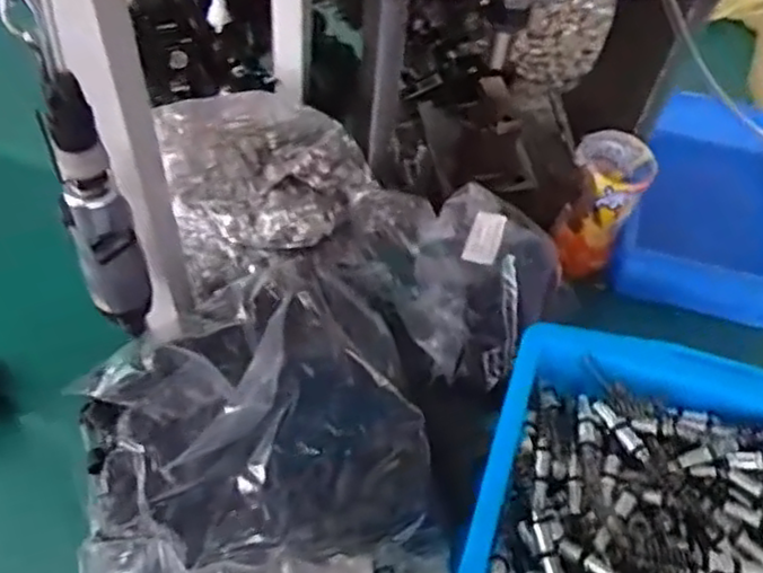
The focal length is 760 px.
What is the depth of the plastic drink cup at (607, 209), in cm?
72.3
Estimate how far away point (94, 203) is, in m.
0.45
